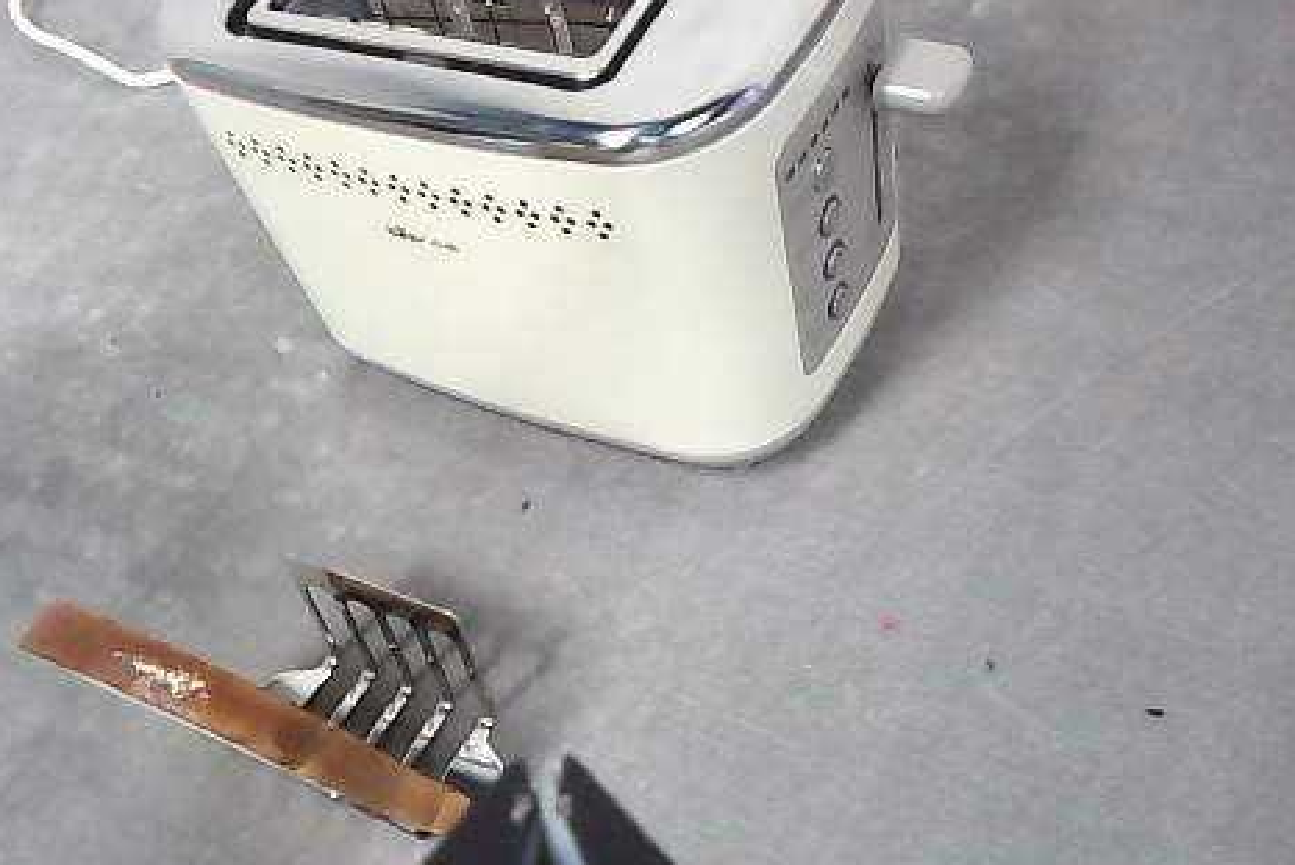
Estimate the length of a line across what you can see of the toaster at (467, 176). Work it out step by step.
True size ≈ 25.1 cm
Opposite edges: (232, 176), (896, 176)
Size in the image = 896 − 232 = 664 px
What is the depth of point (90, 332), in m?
0.664
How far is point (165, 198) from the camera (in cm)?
70.8
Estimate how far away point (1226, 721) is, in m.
0.409
